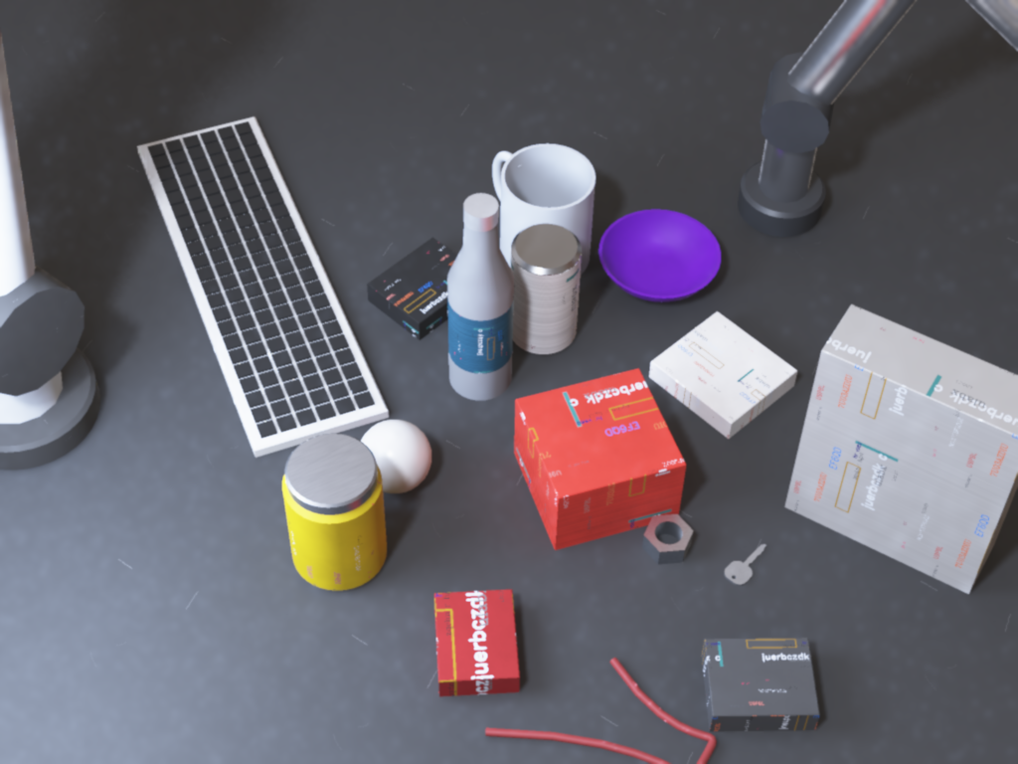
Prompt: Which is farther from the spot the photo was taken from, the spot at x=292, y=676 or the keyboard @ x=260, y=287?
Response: The keyboard @ x=260, y=287.

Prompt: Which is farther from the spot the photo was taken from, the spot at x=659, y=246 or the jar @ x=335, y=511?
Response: The spot at x=659, y=246.

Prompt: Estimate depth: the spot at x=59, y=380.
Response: Roughly 162 centimeters.

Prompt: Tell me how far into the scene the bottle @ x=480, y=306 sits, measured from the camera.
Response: Roughly 157 centimeters.

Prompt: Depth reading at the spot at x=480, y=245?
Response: Roughly 153 centimeters.

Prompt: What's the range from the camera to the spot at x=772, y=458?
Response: Roughly 164 centimeters.

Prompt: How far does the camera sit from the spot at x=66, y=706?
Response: Roughly 146 centimeters.

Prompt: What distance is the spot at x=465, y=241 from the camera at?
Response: Roughly 154 centimeters.

